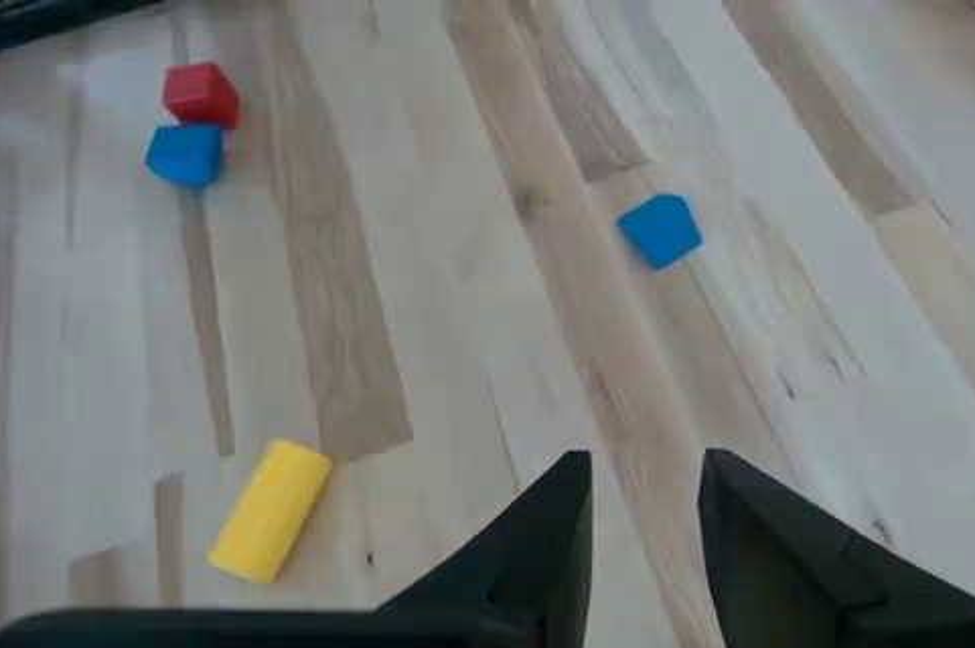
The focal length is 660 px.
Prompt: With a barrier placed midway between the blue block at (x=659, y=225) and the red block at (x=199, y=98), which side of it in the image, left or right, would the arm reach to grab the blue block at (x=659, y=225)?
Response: right

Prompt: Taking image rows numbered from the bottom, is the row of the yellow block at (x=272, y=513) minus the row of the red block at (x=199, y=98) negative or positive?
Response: negative

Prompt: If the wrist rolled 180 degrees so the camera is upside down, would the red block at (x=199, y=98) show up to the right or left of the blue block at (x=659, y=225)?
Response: right

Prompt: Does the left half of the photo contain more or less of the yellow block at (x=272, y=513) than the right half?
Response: more

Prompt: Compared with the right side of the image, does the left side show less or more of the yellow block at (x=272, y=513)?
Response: more

